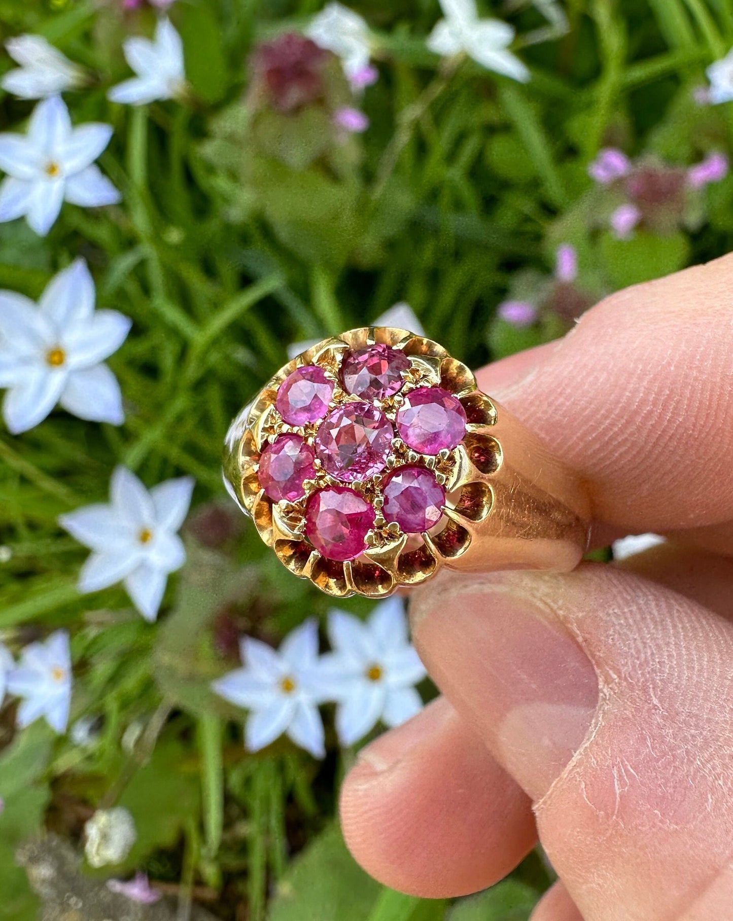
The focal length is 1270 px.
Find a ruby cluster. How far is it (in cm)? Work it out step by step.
Location: (359, 449)
Edges: (309, 540), (407, 358)
Span in pixels = √((407 − 309)² + (540 − 358)²) = 207 px
Real span ≈ 1.1 cm
Depth = focal length × real span / span in pixels = 1270 × 1.1 / 207 = 6.7 cm
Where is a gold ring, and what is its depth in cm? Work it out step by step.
Location: (395, 470)
Edges: (232, 426), (588, 520)
Span in pixels = √((588 − 232)² + (520 − 426)²) = 368 px
Real span ≈ 1.9 cm
Depth = focal length × real span / span in pixels = 1270 × 1.9 / 368 = 6.6 cm
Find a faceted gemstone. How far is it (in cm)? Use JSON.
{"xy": [354, 441], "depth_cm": 6.4}
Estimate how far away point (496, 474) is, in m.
0.067
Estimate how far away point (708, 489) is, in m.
0.080
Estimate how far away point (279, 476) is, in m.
0.064
